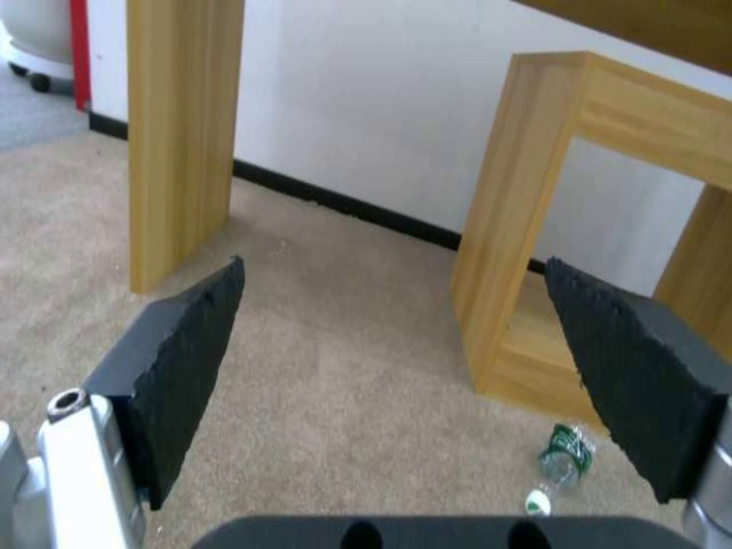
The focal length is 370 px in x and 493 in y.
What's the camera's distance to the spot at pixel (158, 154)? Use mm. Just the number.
678
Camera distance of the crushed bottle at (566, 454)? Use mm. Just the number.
598
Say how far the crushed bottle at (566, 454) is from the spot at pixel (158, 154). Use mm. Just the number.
808
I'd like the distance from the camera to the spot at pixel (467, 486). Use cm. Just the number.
57.8
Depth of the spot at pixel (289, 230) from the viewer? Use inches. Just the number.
43.2
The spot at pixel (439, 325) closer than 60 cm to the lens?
nope
